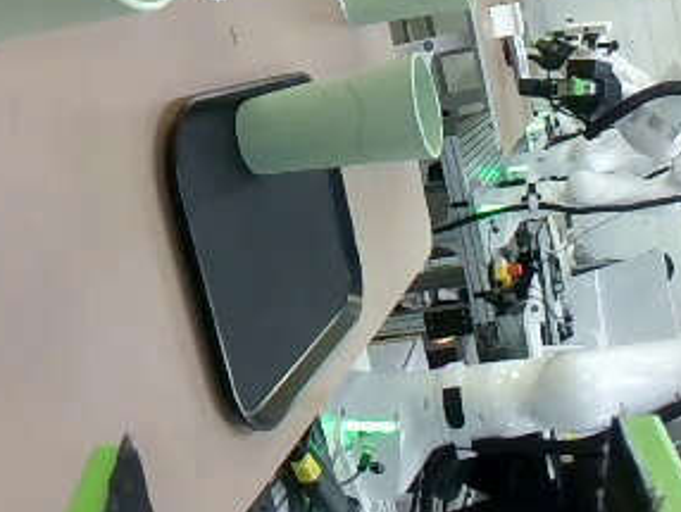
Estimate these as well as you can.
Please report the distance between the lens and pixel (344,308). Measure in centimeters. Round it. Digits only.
89
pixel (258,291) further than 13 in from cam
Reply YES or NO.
YES.
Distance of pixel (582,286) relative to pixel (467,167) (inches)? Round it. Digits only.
24
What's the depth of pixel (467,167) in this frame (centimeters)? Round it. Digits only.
263
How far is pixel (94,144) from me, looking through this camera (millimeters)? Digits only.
522
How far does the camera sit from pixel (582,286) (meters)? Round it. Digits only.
2.84
